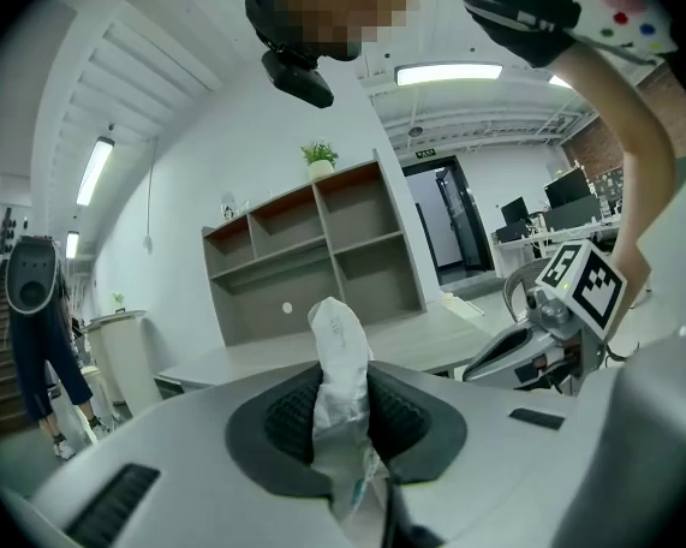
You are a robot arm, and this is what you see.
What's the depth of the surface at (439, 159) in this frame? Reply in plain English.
Around 3.064 m.
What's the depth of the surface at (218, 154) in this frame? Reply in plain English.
Around 0.916 m.
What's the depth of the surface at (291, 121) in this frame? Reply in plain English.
Around 0.794 m.
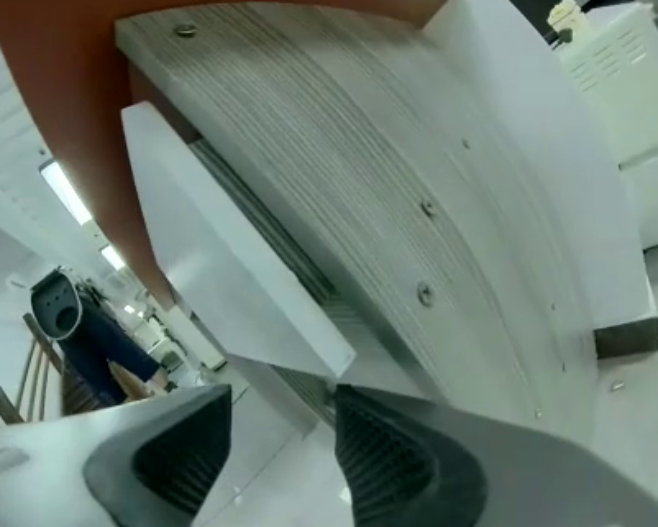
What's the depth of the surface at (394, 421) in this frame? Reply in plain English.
Around 0.074 m.
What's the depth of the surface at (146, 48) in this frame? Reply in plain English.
Around 0.054 m.
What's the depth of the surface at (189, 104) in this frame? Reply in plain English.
Around 0.062 m.
